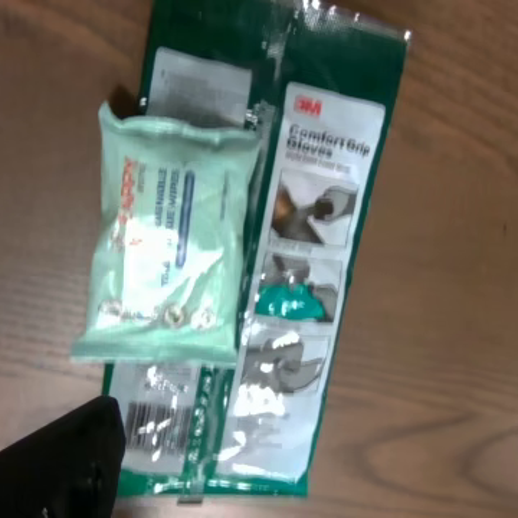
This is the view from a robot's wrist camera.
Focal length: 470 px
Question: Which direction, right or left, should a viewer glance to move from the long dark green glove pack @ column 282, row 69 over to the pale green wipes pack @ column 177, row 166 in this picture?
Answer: Left

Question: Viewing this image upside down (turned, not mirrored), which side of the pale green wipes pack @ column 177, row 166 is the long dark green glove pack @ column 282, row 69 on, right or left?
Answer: Left

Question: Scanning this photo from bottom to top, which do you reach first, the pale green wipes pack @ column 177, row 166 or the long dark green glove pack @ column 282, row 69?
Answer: The pale green wipes pack

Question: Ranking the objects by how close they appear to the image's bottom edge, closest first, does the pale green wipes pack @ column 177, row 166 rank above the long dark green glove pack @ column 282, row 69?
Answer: Yes

